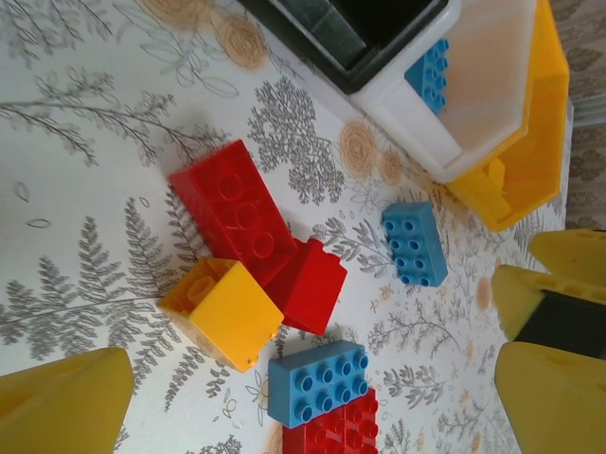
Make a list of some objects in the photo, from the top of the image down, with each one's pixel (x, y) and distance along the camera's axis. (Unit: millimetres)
black plastic bin: [350, 42]; 192 mm
white plastic bin: [489, 54]; 293 mm
blue toy block: [427, 78]; 284 mm
yellow toy block: [495, 169]; 353 mm
yellow plastic bin: [522, 174]; 361 mm
red toy block: [238, 218]; 167 mm
blue toy block: [413, 238]; 268 mm
yellow toy block: [579, 254]; 239 mm
red toy block: [307, 290]; 183 mm
yellow toy block: [517, 291]; 191 mm
yellow toy block: [218, 304]; 149 mm
blue toy block: [305, 386]; 198 mm
red toy block: [351, 427]; 226 mm

